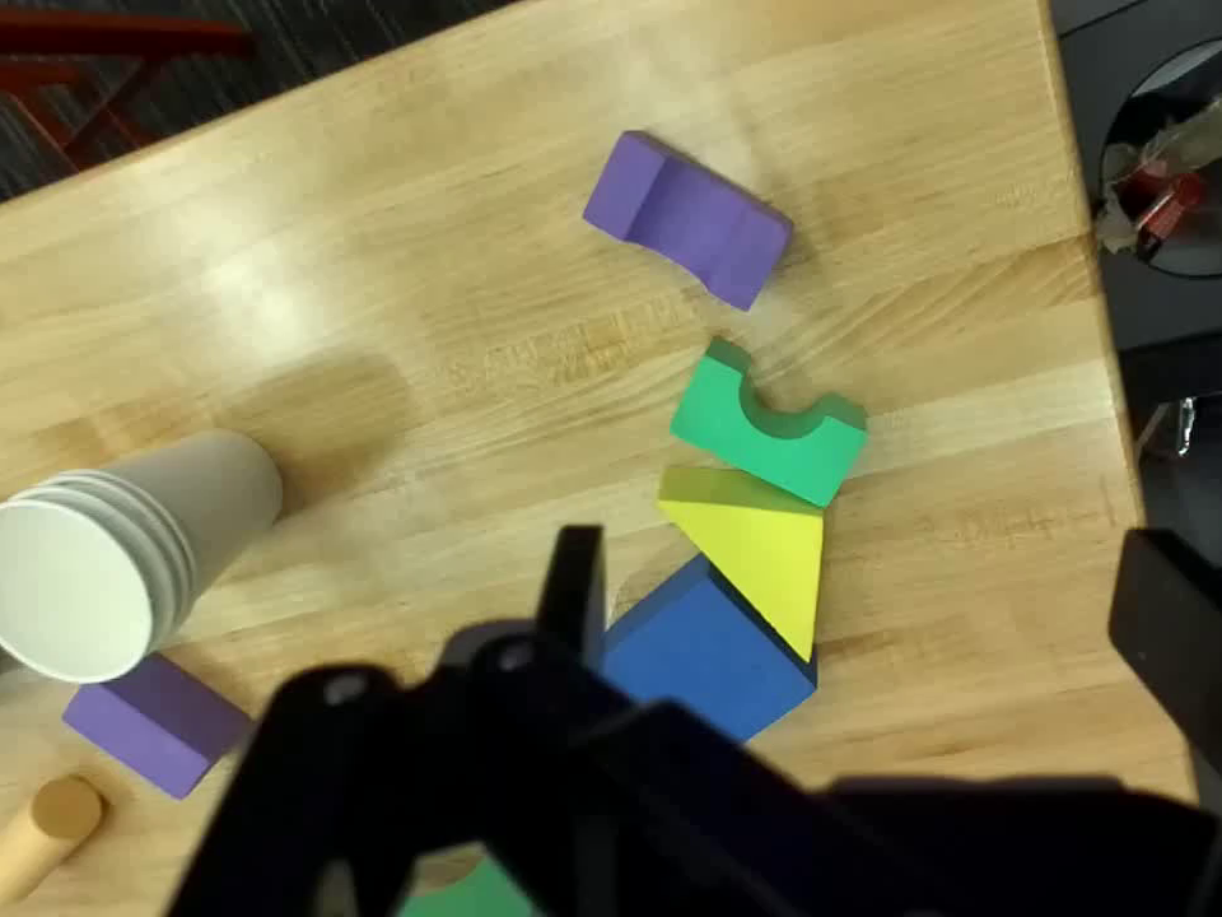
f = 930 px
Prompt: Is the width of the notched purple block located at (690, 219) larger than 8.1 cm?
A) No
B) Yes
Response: A

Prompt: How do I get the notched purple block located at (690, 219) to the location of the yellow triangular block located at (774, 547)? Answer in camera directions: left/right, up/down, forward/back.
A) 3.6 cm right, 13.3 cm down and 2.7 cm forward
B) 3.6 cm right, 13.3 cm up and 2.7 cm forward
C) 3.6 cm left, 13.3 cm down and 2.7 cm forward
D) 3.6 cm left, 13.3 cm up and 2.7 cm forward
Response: A

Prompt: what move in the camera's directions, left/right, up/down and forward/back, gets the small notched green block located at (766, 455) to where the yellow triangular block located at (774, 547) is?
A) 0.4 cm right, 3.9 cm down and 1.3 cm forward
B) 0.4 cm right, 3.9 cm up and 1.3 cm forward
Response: A

